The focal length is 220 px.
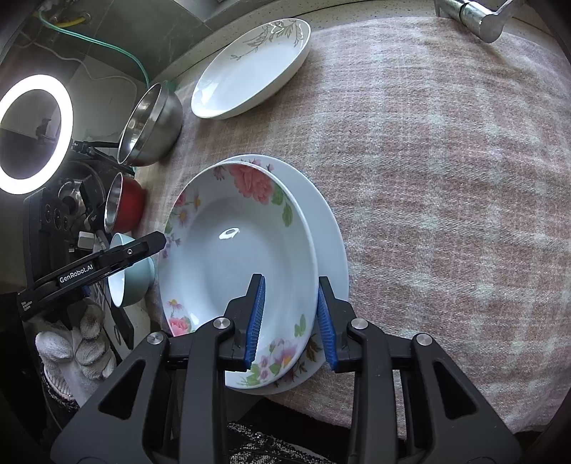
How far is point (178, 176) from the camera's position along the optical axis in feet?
0.902

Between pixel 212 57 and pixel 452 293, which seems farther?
pixel 212 57

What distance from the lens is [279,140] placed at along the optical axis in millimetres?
191

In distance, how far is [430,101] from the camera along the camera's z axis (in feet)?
0.412

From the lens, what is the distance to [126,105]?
0.477 metres

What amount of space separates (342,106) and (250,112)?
0.107 metres

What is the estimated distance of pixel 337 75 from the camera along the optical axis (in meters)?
0.170

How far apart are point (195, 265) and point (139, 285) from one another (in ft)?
0.405

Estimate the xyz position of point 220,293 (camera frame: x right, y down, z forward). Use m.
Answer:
(-0.060, 0.061, 0.186)

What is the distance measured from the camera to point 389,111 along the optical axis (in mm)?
142

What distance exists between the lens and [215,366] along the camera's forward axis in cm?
5.4

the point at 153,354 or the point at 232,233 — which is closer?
the point at 153,354

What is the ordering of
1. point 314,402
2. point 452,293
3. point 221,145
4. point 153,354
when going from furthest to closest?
point 221,145
point 314,402
point 452,293
point 153,354

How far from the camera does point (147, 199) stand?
32.6 centimetres

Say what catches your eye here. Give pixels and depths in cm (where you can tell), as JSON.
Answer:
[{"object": "floral plate", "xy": [232, 257], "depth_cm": 18.3}, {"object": "ring light", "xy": [32, 131]}]

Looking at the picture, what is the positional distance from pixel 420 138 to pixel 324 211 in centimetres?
9.2

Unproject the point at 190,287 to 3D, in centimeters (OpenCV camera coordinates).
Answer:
(-9.6, 6.1, 19.8)

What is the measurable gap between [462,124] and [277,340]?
20.7 centimetres
